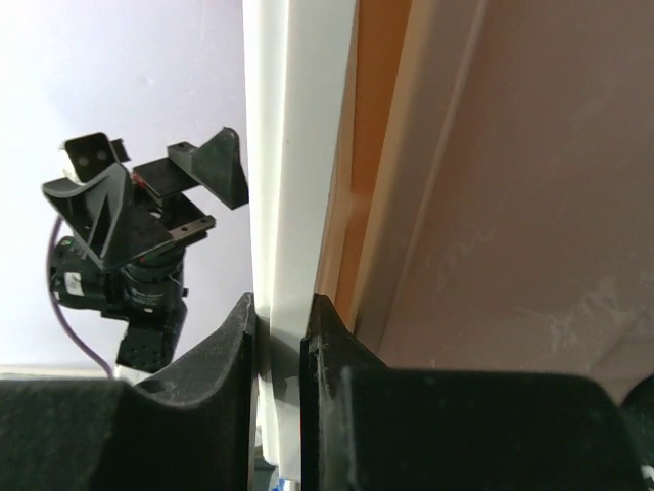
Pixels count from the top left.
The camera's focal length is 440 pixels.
what's the real distance the spot at (56, 143) to the spot at (246, 330)
A: 41.0 centimeters
B: 11.3 centimeters
C: 78.2 centimeters
D: 21.5 centimeters
C
For this image, determine the depth of the spot at (158, 284).
A: 148.0 centimeters
B: 97.1 centimeters
C: 41.8 centimeters
D: 63.7 centimeters
C
what is distance between the spot at (194, 269) and the spot at (158, 284)
A: 45.2 centimeters
B: 104.3 centimeters
C: 68.6 centimeters
A
Check the photo: how much farther is the spot at (56, 143) than the spot at (611, 357)?
A: 53.6 centimeters
B: 115.8 centimeters
A
What distance separates the spot at (194, 269) from the camera?
A: 85.9 centimeters
B: 168.7 centimeters
C: 43.7 centimeters
D: 22.3 centimeters
A
